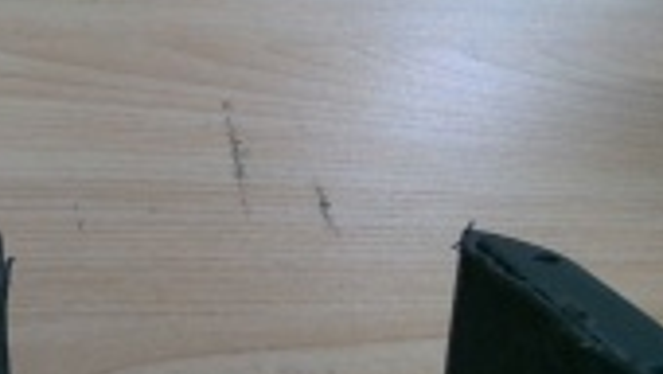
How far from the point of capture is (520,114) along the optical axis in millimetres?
272

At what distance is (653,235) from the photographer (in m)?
0.251

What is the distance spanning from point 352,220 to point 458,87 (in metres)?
0.071

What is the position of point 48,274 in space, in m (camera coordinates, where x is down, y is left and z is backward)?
(0.020, 0.063, -0.182)

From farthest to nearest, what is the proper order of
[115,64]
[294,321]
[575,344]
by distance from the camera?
1. [115,64]
2. [294,321]
3. [575,344]

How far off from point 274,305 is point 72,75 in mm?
89

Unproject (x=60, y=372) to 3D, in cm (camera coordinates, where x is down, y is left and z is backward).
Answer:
(3.8, 5.6, -16.7)

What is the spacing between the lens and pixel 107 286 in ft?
0.608

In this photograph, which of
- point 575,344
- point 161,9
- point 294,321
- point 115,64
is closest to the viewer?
point 575,344

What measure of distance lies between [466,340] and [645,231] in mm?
161

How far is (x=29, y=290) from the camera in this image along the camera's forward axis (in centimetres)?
17.8

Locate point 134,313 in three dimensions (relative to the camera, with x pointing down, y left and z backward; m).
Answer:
(0.028, 0.043, -0.183)

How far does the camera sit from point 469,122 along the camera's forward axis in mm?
263

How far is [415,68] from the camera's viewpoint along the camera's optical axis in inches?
10.81

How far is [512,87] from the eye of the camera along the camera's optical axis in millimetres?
281

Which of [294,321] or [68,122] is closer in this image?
[294,321]

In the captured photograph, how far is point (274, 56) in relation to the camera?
26.0 cm

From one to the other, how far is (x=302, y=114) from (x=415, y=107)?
36 millimetres

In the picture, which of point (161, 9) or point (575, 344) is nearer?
point (575, 344)

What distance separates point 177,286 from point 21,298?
0.036 meters

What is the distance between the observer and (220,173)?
8.65 inches

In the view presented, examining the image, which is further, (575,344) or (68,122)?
(68,122)

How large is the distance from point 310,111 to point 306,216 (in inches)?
1.58
